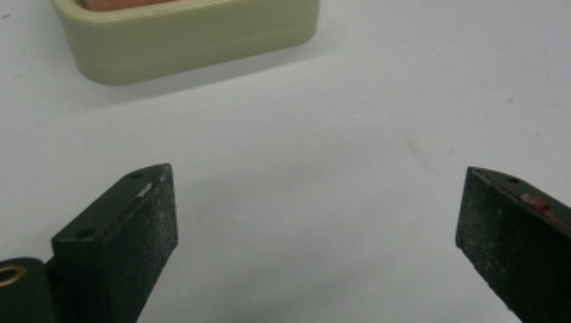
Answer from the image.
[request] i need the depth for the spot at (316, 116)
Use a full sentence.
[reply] Measured from the camera, the spot at (316, 116) is 0.171m away.
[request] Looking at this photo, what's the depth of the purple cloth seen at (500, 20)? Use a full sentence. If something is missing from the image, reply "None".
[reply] None
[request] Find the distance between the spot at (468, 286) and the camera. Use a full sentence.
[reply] The z-distance from the camera to the spot at (468, 286) is 0.140m.
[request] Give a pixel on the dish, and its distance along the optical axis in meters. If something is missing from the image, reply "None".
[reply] (194, 41), 0.164m
